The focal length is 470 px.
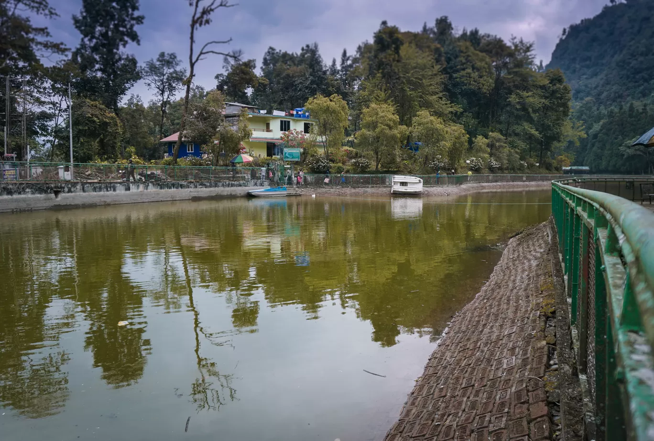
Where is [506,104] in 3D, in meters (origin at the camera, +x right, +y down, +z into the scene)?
(28.97, -18.58, 75.25)

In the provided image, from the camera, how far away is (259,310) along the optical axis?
8.80 metres

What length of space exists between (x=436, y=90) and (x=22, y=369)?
63670 mm

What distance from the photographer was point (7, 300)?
9.38 m

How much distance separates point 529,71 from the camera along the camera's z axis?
242 ft

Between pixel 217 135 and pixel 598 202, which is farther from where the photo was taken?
pixel 217 135

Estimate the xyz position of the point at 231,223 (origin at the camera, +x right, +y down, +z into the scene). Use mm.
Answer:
(-4437, 122, 21750)

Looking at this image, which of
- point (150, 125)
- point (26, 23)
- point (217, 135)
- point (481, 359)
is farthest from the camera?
point (150, 125)

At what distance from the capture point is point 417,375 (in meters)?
6.26

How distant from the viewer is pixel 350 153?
170 feet

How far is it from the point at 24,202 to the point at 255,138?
29987 millimetres

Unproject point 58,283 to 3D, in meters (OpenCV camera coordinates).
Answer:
(-6.13, 1.43, 10.66)

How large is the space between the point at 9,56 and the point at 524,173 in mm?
61806

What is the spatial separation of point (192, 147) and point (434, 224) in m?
40.2

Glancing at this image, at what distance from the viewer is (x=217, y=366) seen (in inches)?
252

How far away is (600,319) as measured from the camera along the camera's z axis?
235 cm

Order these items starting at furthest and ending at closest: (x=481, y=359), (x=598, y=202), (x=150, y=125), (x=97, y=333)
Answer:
(x=150, y=125), (x=97, y=333), (x=481, y=359), (x=598, y=202)

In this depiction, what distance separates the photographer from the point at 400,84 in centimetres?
5975

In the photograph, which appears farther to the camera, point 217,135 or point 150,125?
point 150,125

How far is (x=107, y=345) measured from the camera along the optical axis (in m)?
7.09

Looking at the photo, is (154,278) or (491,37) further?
(491,37)

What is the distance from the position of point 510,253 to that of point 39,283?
40.0ft

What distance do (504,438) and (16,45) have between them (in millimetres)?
38550
